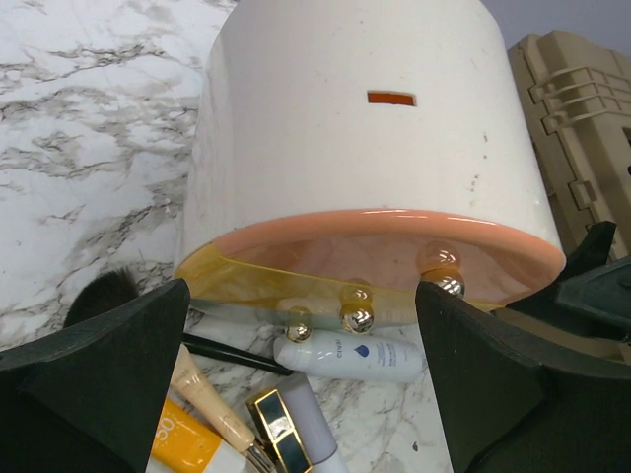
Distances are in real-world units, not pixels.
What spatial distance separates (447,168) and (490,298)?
0.410ft

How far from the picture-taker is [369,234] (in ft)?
0.506

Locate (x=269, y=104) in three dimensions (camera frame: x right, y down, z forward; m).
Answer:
(-0.023, -0.065, 0.183)

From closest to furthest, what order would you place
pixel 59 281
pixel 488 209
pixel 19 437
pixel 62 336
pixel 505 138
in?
pixel 19 437 → pixel 62 336 → pixel 488 209 → pixel 505 138 → pixel 59 281

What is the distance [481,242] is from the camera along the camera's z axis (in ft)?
0.541

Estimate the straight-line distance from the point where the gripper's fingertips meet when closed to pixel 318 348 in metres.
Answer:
0.209

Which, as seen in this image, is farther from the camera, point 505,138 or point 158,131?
point 158,131

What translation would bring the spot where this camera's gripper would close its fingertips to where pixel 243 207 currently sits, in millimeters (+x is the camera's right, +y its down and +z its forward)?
(-26, -34, 19)

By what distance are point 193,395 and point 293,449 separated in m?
0.096

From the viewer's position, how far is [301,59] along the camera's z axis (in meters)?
0.185

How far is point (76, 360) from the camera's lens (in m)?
0.081

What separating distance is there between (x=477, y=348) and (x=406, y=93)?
0.121 metres

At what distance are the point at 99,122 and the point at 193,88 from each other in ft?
0.345

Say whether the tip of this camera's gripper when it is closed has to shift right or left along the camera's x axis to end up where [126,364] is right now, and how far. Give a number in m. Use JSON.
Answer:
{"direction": "left", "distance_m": 0.044}

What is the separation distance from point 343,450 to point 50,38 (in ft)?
1.523

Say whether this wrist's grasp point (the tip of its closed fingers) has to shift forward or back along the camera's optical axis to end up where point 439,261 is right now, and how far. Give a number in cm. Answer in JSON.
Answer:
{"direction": "forward", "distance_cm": 3.5}

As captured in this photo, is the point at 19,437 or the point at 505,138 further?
the point at 505,138

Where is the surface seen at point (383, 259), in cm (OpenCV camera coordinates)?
(3.0, 0.9, 18.0)

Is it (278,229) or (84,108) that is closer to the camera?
(278,229)

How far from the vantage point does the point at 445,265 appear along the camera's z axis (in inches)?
7.48

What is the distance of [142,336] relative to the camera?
11.1 cm

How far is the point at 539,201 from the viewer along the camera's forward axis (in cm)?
19.3

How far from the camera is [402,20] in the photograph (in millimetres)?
189

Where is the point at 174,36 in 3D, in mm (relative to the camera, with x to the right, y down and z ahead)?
(-155, -219, 409)

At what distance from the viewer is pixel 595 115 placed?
16.04 inches

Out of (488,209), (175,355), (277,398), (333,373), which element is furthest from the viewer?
(333,373)

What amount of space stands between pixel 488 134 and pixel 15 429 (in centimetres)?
19.7
